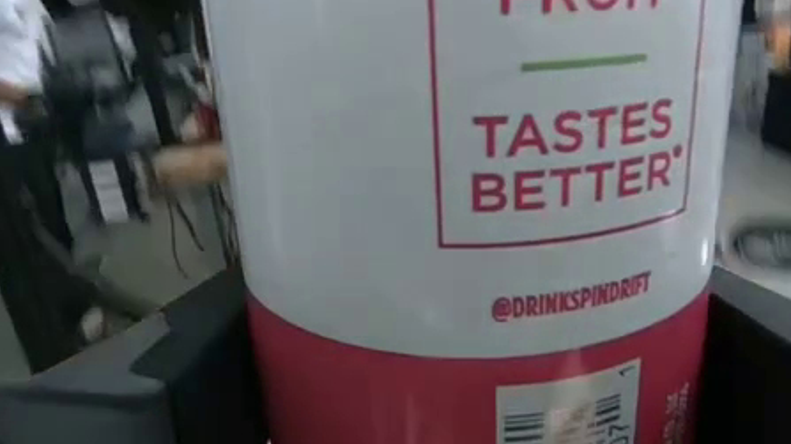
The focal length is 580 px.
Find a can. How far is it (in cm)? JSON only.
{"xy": [473, 4], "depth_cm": 5.5}
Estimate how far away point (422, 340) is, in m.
0.063
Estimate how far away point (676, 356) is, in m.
0.070
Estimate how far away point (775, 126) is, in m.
3.364
